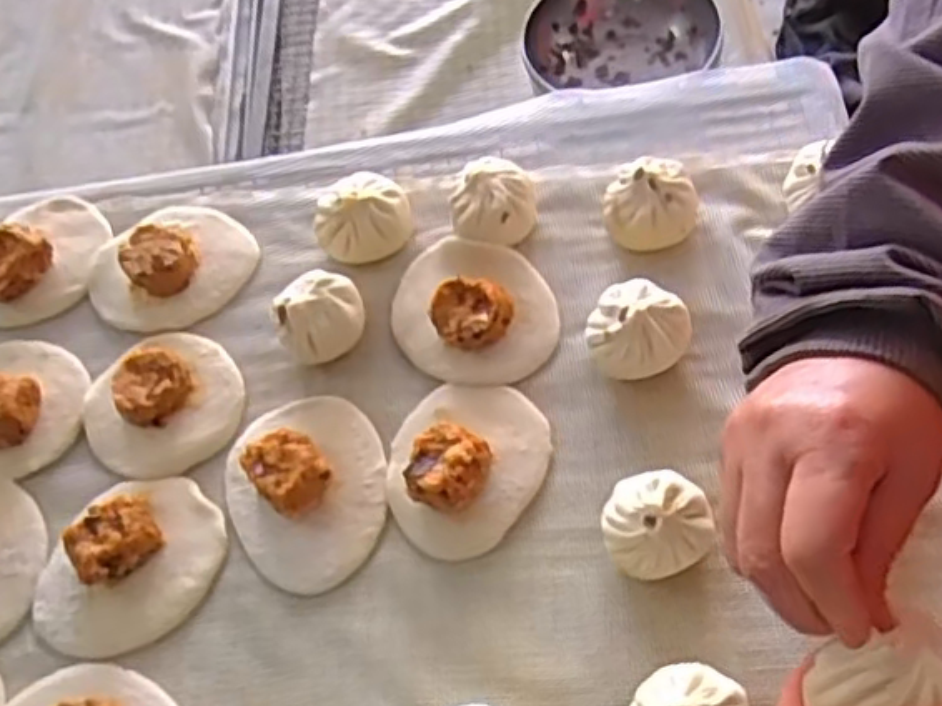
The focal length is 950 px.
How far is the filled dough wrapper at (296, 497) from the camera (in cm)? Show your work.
Edges: (309, 398), (309, 597)
True size ~ 10.8 cm
Size in pixels = 597 - 398 = 199 px
Distance from the camera = focal length * true size / size in pixels = 950 * 10.8 / 199 = 51.6 cm
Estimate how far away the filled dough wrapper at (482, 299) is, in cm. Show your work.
Edges: (390, 309), (559, 311)
True size ~ 9.8 cm
Size in pixels = sqrt((559 - 390)**2 + (311 - 309)**2) = 169 px
Distance from the camera = focal length * true size / size in pixels = 950 * 9.8 / 169 = 55.1 cm
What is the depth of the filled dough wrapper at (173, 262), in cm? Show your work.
Edges: (94, 270), (256, 270)
True size ~ 10.1 cm
Size in pixels = 256 - 94 = 162 px
Distance from the camera = focal length * true size / size in pixels = 950 * 10.1 / 162 = 59.2 cm
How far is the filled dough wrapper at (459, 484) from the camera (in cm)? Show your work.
Edges: (469, 387), (469, 561)
True size ~ 9.3 cm
Size in pixels = 561 - 387 = 174 px
Distance from the camera = focal length * true size / size in pixels = 950 * 9.3 / 174 = 50.8 cm
